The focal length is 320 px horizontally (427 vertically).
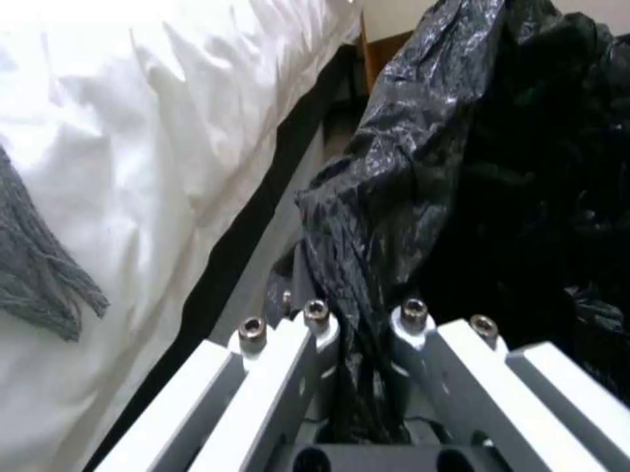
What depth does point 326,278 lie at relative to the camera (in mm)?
110

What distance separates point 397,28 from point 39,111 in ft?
3.488

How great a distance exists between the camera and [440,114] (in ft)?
0.399

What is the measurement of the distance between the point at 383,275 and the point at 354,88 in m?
1.489

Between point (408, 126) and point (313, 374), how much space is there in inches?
3.06

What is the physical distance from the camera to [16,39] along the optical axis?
231 millimetres

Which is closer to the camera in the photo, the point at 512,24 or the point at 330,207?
the point at 330,207

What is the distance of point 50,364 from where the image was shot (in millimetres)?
227

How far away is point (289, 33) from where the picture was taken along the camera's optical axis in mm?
601

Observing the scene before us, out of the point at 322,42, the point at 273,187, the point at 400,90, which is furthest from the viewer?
the point at 322,42

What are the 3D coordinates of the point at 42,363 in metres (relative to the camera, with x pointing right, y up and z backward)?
(-0.192, -0.069, -0.223)

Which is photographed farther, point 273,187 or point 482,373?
point 273,187

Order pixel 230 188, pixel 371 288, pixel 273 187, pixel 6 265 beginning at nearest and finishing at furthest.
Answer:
pixel 371 288 → pixel 6 265 → pixel 230 188 → pixel 273 187

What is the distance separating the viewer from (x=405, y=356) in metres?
0.096

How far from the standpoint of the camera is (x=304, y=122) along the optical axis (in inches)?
30.84

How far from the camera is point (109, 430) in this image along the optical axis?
28.3 cm

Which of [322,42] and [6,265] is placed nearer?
[6,265]

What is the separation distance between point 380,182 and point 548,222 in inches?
4.87

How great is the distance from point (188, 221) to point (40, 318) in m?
0.156

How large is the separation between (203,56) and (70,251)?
0.229 meters

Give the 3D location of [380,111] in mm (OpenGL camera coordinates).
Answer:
(27, 37, -129)

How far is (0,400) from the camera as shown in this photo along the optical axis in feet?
0.663

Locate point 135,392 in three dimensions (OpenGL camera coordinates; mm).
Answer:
(-176, -118, -312)
